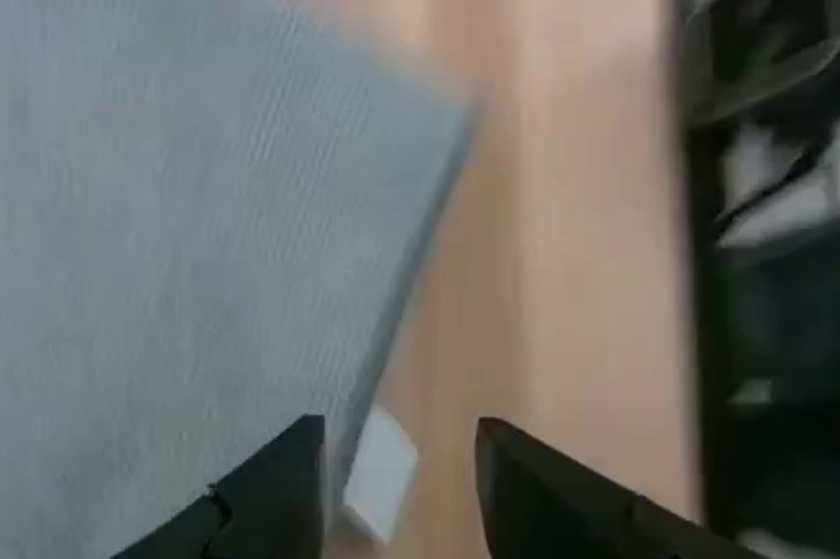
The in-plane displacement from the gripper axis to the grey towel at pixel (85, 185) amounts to 6.7 cm left and 4.0 cm up.
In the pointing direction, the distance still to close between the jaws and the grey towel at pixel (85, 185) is 4.2 cm.
